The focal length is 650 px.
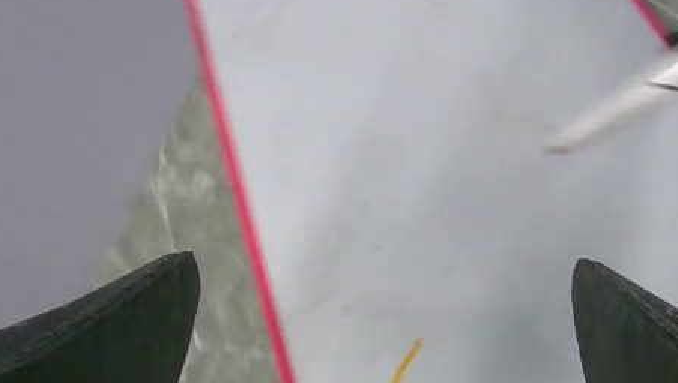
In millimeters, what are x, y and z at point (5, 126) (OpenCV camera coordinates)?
(-259, -50, 536)

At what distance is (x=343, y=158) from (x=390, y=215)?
42mm

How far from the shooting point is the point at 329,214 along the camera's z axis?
0.323 metres

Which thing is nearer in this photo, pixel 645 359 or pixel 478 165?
pixel 645 359

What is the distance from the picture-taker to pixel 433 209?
323mm

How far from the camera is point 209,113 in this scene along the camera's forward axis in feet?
2.064

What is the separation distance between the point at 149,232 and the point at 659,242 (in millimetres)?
455

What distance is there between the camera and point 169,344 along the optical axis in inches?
5.48

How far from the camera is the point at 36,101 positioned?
54.8 cm

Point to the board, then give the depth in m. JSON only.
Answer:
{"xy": [451, 165], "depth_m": 0.337}

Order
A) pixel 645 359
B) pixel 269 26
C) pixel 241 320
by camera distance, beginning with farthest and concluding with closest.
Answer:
pixel 241 320 → pixel 269 26 → pixel 645 359

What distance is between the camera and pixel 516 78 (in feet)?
1.216

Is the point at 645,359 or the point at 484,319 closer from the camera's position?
the point at 645,359

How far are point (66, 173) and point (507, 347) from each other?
0.444 m

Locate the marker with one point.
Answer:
(654, 89)

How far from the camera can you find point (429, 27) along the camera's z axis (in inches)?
15.48

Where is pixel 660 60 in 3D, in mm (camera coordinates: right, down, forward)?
(197, -80, 377)

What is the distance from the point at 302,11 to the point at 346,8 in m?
0.027

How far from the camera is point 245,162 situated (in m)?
0.341
